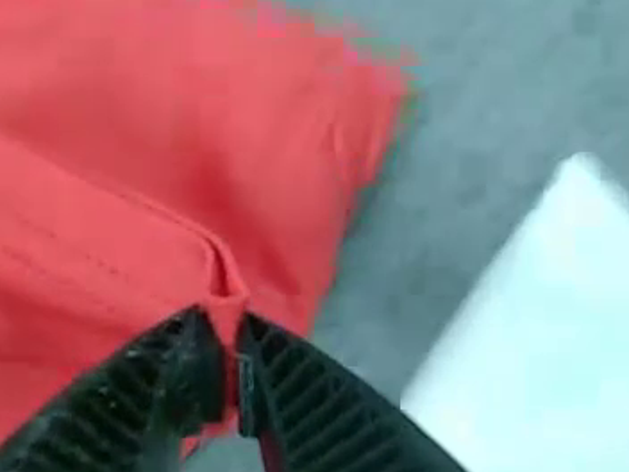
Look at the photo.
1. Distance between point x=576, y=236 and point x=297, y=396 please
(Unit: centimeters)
About 19 cm, straight-line.
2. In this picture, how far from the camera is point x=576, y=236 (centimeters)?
Around 28 cm.
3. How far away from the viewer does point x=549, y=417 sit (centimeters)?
The depth is 27 cm.
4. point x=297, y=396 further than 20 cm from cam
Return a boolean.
false
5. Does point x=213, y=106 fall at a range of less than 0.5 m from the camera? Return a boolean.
true
